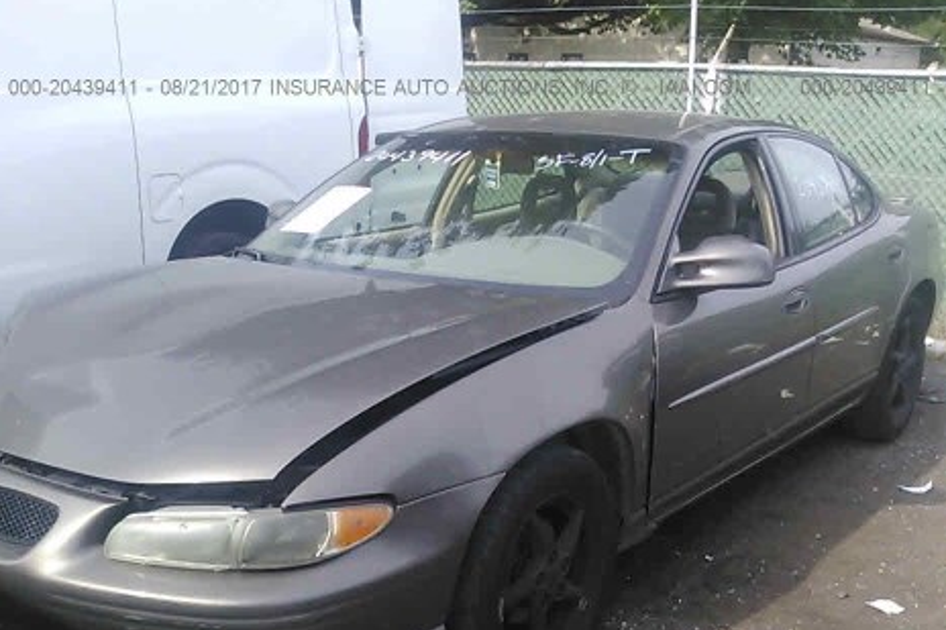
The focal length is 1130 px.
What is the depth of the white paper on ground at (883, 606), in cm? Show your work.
Edges: (866, 605), (904, 608)
Actual size ≈ 12.6 cm
Apparent size = √((904 - 866)² + (608 - 605)²) = 38 px
Distance from the camera = focal length · actual size / apparent size = 1130 · 12.6 / 38 = 374.7 cm
